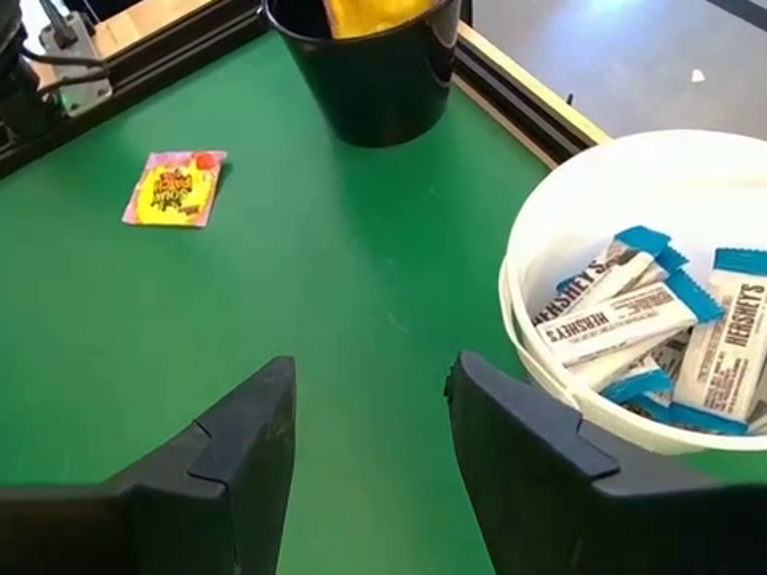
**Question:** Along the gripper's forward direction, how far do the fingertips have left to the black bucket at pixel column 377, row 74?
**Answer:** Approx. 11in

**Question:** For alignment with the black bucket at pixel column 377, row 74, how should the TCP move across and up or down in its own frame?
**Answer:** 1in to the right and 3in up

